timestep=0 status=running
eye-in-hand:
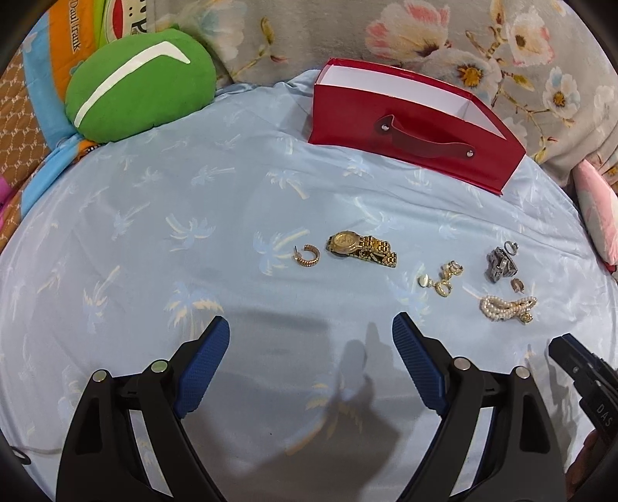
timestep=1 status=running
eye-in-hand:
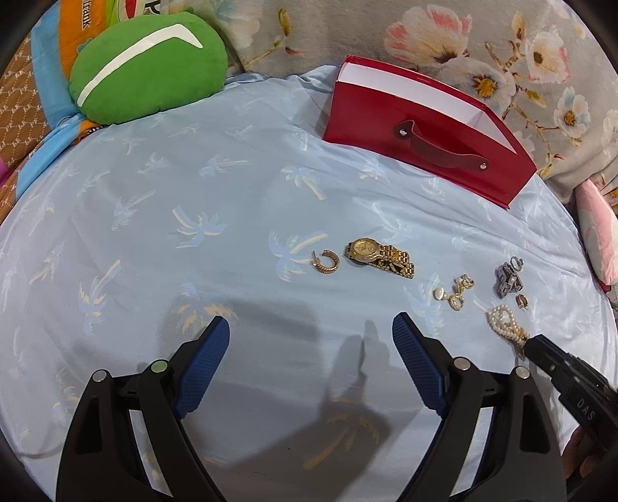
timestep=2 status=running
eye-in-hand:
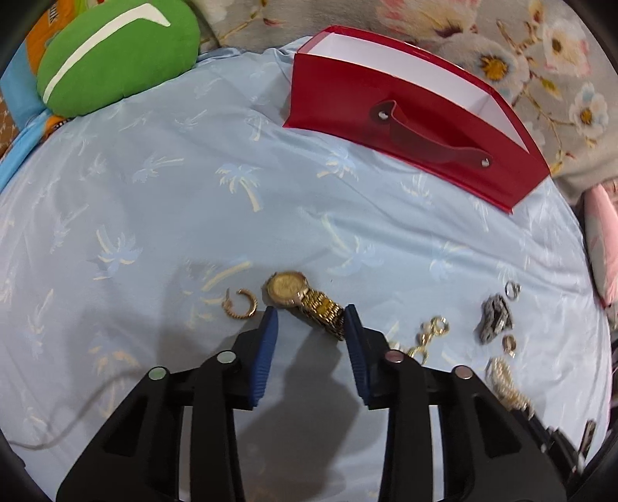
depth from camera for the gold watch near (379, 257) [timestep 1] 16.6 cm
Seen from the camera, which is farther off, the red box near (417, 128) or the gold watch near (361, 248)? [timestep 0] the red box
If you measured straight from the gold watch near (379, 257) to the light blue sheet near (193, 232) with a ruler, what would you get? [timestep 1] 13.8 cm
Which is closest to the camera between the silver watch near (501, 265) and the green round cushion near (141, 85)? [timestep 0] the silver watch
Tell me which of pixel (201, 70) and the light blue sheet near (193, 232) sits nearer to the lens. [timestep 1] the light blue sheet near (193, 232)
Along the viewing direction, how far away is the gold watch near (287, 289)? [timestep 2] 13.0 cm
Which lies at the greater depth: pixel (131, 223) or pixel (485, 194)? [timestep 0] pixel (485, 194)
